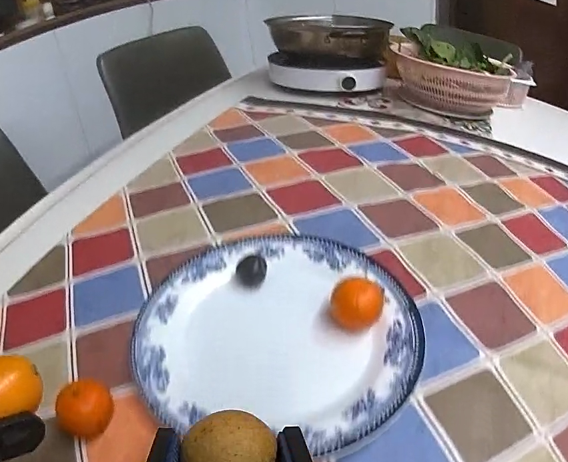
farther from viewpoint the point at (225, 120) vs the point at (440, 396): The point at (225, 120)
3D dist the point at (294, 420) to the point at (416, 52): 780 mm
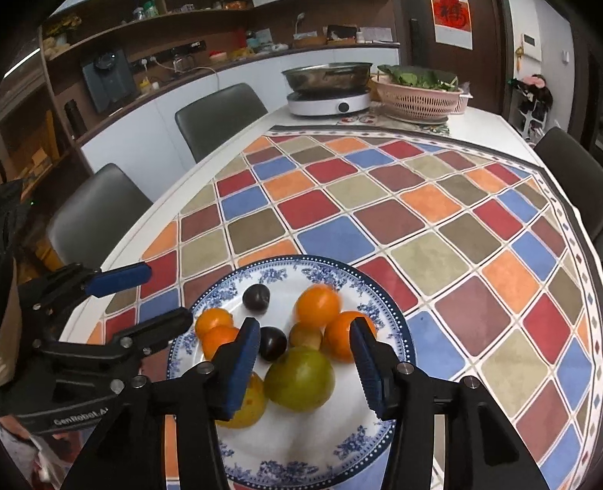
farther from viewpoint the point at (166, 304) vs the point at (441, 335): The point at (166, 304)
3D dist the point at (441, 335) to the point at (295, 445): 150 mm
